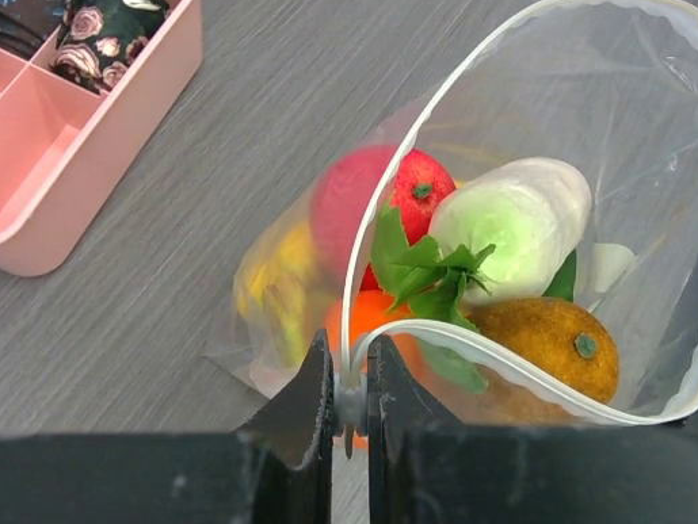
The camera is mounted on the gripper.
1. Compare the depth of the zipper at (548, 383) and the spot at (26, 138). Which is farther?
The spot at (26, 138)
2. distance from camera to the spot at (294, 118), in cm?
About 41.5 cm
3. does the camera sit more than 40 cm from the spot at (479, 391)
No
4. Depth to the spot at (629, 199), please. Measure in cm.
About 23.4 cm
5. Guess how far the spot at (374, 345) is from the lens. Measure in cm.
About 13.3 cm
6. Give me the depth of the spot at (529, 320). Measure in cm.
About 17.0 cm
